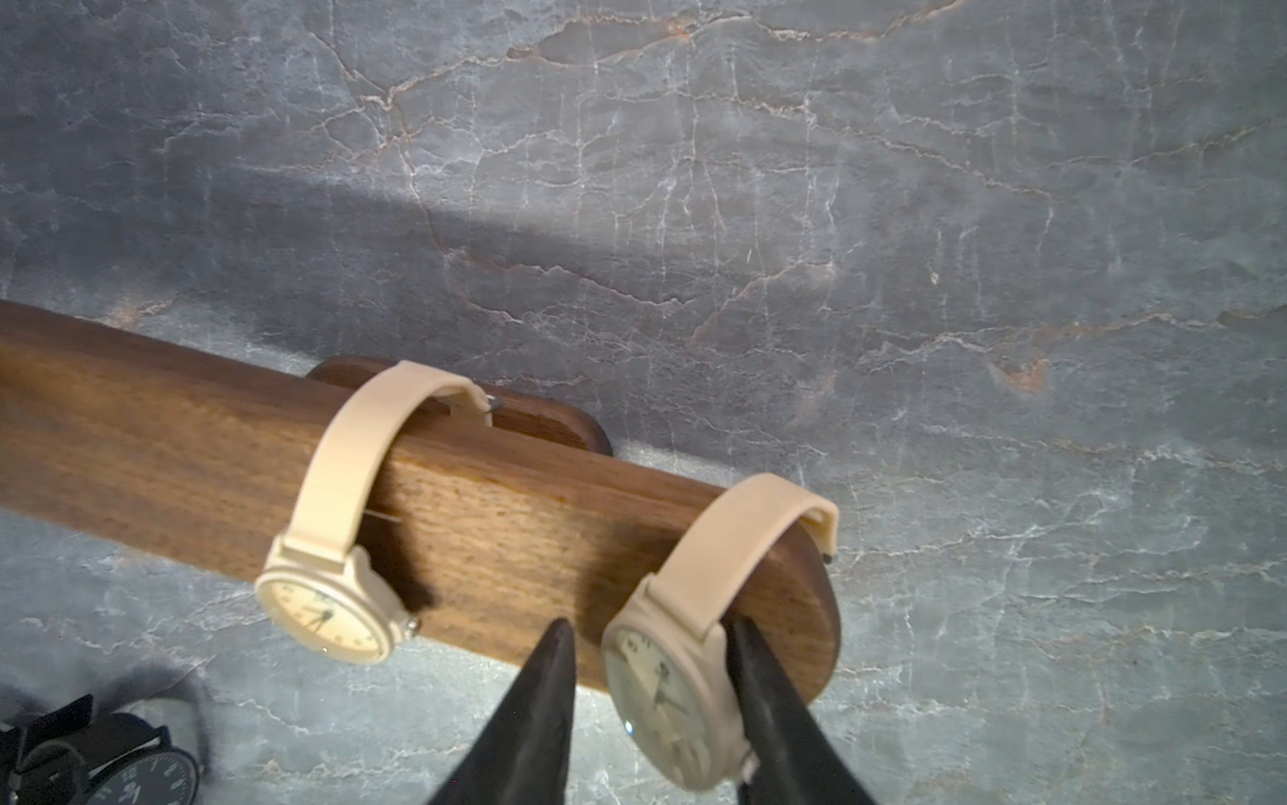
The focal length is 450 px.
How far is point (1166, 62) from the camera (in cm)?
16.1
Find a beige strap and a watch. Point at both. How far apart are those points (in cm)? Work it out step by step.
Beige strap: at (694, 565), depth ~ 7.9 cm
Watch: at (663, 638), depth ~ 7.4 cm
Offset in the image plane ~ 1.1 cm
Depth offset = 7.9 - 7.4 = 0.5 cm
Straight-line distance = sqrt(offset in the image plane**2 + depth offset**2) = sqrt(1.1**2 + 0.5**2) = 1.2 cm
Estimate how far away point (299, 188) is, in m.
0.19
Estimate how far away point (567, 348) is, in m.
0.18
